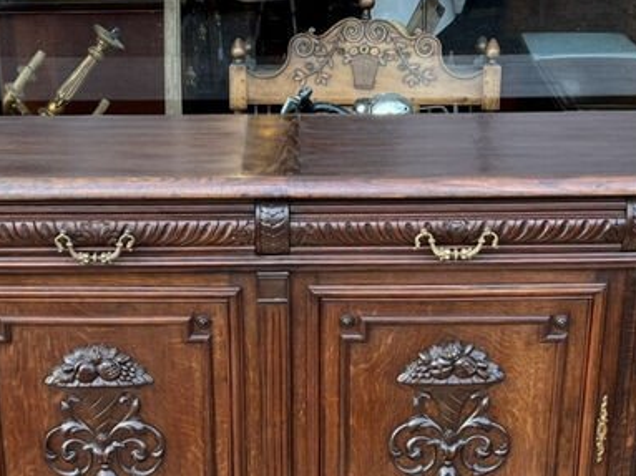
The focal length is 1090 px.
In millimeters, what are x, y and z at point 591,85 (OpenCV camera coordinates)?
(826, -460, 3331)

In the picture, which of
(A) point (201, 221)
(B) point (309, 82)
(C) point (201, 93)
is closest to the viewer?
(A) point (201, 221)

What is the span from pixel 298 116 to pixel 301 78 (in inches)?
16.5

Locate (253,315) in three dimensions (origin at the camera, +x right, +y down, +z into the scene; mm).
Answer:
(-107, 129, 1796)

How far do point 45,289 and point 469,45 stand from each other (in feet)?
5.73

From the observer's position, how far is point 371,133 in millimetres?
2044

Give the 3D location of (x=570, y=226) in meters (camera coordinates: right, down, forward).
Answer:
(0.40, -0.02, 1.75)

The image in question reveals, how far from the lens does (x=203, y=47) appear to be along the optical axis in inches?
121

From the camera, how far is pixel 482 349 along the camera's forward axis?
1827 millimetres

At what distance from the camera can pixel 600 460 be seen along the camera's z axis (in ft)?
6.25

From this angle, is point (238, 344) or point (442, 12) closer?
point (238, 344)

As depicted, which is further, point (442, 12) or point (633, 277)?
point (442, 12)

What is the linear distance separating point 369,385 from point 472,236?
1.04ft

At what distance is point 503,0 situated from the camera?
3.34 m

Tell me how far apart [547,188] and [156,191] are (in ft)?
2.00

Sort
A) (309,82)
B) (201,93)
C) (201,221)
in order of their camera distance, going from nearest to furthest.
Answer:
(201,221), (309,82), (201,93)

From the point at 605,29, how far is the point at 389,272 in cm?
194

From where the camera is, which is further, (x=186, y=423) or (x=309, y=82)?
(x=309, y=82)

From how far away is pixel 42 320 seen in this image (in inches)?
70.5

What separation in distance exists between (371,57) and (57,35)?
931 mm

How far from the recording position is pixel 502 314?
1.80m

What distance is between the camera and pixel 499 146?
1936 mm

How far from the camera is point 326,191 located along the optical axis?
5.62 feet
